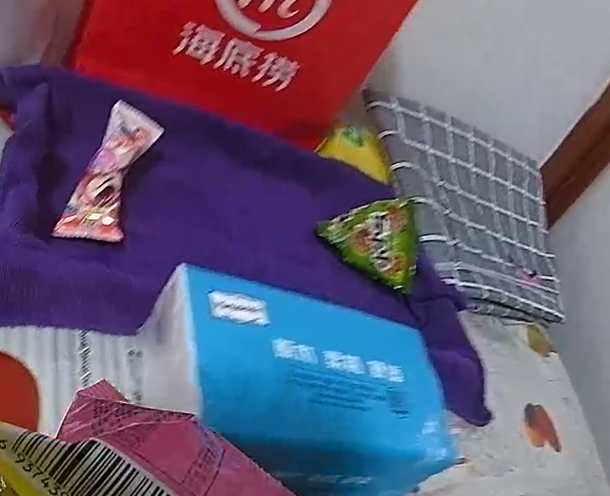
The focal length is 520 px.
Is point (384, 395) nearer to the camera than point (174, 118), or the other way round? point (384, 395)
how far away is point (27, 68) from the camera in this shot
(Unit: centimeters) A rough figure will do. Spell it out. thirty-two centimetres
point (134, 18) vs point (447, 319), which is further away point (447, 319)
Tell me the distance between the camera and point (253, 48). (Unit: centimeters) A rough figure will do. Spell it out. thirty-nine centimetres
